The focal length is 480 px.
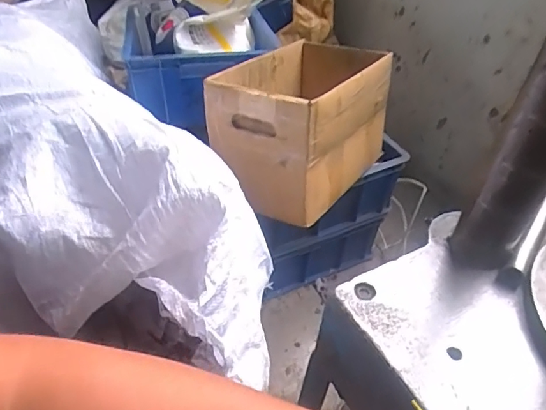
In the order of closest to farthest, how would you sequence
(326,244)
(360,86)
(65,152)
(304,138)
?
(65,152) < (304,138) < (360,86) < (326,244)

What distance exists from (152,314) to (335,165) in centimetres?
38.0

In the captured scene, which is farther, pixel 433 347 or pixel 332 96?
pixel 332 96

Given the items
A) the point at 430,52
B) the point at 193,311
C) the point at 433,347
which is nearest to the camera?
the point at 193,311

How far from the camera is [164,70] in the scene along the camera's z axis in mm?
877

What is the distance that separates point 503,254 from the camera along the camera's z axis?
0.517 m

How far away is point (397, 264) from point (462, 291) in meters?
0.074

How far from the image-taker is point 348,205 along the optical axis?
94.6 cm

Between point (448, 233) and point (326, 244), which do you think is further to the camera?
point (326, 244)

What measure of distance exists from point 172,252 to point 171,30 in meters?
0.603

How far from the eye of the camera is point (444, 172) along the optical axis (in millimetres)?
1319

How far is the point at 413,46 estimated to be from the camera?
1.274m

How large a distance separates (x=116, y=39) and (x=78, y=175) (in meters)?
0.993

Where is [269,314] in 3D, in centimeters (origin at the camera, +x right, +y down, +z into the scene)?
(-0.7, 21.7, 95.4)

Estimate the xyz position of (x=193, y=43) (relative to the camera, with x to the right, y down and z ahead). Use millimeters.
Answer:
(-156, -317, 952)

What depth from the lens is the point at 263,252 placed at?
0.613 metres

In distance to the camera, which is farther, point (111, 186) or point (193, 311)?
point (111, 186)

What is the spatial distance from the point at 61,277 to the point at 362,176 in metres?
0.569

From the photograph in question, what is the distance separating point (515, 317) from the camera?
49.0 cm

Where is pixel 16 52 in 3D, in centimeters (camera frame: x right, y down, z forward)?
(-39.6, -23.6, 75.3)

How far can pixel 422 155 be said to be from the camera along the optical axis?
4.392ft

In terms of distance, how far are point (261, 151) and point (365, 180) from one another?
28.1 cm

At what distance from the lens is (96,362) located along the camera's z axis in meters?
0.266
